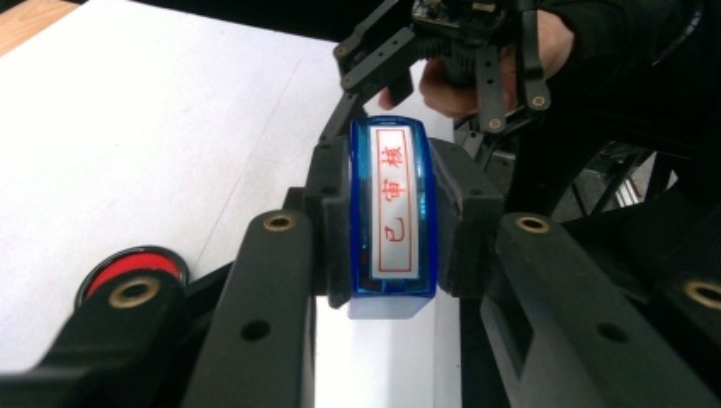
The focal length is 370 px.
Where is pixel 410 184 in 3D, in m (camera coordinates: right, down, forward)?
(0.012, -0.005, 0.088)

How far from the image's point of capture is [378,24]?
207mm

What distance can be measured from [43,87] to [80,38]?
99mm

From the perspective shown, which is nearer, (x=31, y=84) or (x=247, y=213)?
(x=247, y=213)

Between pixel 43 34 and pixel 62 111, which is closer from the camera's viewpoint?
pixel 62 111

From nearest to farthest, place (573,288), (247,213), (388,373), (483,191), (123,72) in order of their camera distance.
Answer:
(573,288)
(483,191)
(388,373)
(247,213)
(123,72)

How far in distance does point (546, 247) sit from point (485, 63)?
5.47 inches

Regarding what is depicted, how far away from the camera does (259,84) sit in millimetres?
424

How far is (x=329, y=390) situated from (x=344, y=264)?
0.175m

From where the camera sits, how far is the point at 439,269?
9.4 cm

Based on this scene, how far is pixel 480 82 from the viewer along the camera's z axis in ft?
0.589

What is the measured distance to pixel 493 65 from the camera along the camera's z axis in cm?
18.0

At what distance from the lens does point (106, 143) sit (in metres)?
0.336

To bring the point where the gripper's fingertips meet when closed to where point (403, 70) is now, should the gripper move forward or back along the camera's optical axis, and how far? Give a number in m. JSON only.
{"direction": "forward", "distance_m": 0.098}

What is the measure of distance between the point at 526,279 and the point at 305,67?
0.444 metres

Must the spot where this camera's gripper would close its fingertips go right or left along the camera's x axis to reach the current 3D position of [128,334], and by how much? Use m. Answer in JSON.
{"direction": "left", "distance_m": 0.038}

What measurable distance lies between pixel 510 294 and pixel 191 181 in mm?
306

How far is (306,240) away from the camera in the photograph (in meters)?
0.074

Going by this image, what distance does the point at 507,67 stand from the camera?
18.6 cm

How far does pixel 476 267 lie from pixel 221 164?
0.299 metres

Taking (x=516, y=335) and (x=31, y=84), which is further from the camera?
(x=31, y=84)

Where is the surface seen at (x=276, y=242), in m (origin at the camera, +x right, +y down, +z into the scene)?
(-0.016, 0.007, 0.072)

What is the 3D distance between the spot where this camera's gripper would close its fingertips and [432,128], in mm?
325

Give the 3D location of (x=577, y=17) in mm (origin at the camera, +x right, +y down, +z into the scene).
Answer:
(144, -124, 244)

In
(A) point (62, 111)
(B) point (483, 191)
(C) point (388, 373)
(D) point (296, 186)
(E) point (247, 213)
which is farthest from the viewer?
(A) point (62, 111)

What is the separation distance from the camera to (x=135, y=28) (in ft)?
1.519

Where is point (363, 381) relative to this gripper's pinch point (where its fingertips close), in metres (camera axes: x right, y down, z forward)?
(-0.003, 0.119, 0.128)
